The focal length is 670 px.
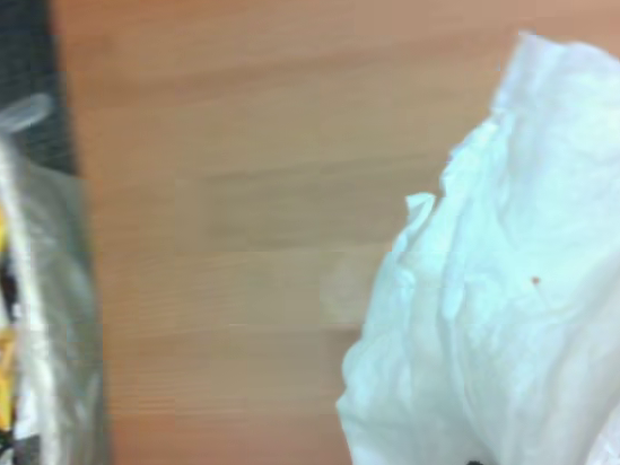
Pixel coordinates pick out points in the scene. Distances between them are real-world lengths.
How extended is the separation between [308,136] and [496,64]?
10.6 centimetres

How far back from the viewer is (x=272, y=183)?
14.84 inches

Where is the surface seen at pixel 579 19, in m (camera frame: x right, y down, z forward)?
(0.136, -0.108, 0.342)

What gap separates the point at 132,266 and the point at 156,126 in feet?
0.268

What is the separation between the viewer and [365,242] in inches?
14.30

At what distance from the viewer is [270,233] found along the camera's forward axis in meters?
0.375

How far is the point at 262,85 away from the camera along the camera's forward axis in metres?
0.382

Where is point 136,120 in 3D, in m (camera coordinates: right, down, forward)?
(-0.101, -0.065, 0.398)

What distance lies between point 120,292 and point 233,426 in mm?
100

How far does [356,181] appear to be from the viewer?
366mm

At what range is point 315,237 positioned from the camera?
1.212 ft

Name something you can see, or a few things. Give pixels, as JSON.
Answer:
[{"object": "tissue", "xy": [523, 291]}]

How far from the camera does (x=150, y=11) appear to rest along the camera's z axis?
15.82 inches

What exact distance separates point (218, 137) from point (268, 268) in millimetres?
80

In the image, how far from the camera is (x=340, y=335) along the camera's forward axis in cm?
36.3
